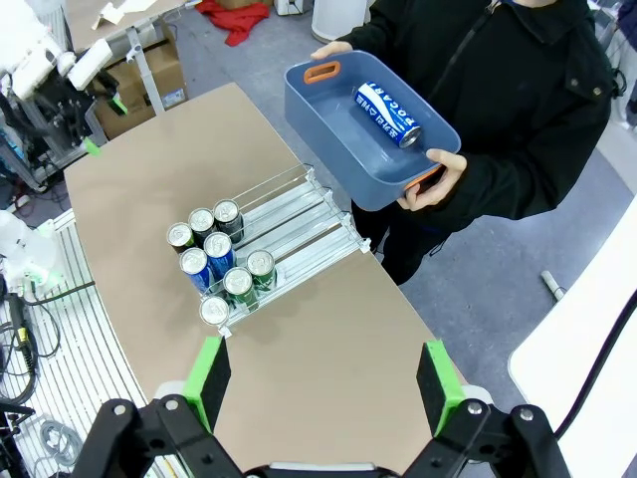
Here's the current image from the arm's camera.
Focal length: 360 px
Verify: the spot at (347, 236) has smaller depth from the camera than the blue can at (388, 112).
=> No.
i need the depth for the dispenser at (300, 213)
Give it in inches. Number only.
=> 33.0
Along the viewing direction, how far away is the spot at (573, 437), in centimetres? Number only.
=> 65.0
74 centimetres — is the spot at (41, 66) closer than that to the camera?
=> Yes.
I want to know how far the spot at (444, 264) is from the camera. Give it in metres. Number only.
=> 1.816
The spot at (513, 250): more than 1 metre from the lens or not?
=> Yes.
